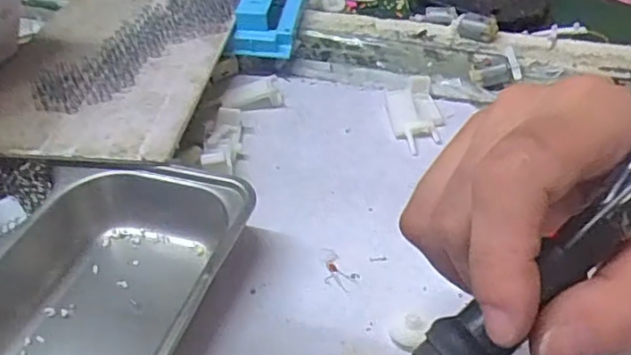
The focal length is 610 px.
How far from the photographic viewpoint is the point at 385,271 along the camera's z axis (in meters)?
0.328

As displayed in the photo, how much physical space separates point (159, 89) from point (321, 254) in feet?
0.496

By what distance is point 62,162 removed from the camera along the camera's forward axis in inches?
13.44

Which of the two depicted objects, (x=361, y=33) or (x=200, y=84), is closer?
(x=200, y=84)

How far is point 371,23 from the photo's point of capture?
1.648 ft

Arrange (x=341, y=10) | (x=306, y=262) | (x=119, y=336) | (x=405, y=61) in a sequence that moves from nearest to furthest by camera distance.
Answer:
(x=119, y=336), (x=306, y=262), (x=405, y=61), (x=341, y=10)

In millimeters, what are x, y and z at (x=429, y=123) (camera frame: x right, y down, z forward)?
(78, -37, 416)

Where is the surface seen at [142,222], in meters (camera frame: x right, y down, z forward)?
(-0.099, 0.026, 0.345)

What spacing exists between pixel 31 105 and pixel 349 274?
0.222 m

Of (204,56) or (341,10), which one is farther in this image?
(341,10)

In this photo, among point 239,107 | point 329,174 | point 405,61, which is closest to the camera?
point 329,174

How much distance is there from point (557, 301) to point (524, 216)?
0.028m

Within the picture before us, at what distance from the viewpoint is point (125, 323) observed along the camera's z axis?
0.306 metres

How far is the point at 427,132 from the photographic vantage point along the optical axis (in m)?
0.413

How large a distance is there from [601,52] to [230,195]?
12.48 inches

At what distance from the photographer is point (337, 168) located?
0.391 metres

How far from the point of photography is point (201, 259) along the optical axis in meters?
0.334

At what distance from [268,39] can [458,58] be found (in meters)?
0.146

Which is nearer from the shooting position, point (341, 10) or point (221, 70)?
point (221, 70)

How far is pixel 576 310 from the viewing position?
0.161m

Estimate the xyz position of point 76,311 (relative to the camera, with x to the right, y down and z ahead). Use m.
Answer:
(-0.123, 0.069, 0.311)

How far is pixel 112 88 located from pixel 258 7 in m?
0.135

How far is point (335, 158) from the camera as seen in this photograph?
399mm
